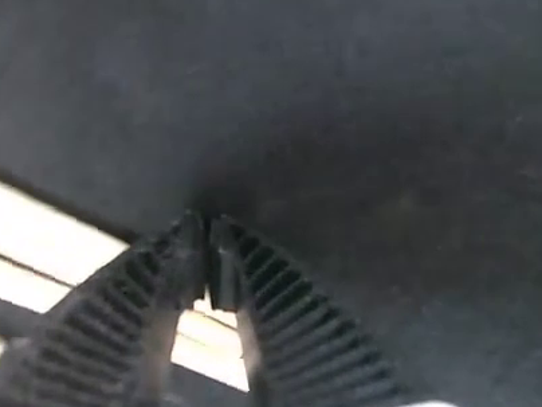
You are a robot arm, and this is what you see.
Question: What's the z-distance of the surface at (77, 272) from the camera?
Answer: About 11.9 cm.

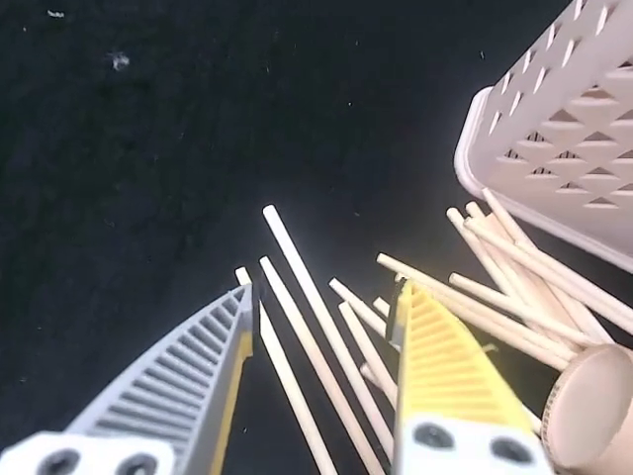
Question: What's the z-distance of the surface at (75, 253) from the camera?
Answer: About 18.0 cm.

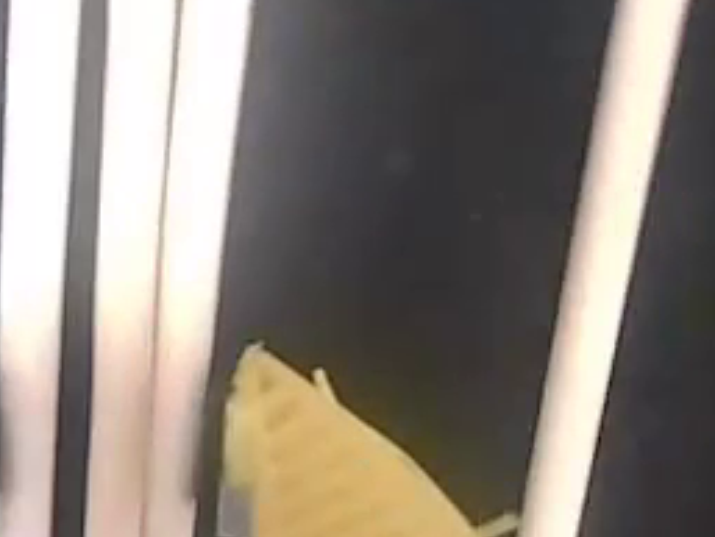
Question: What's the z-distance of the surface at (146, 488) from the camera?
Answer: About 13.7 cm.

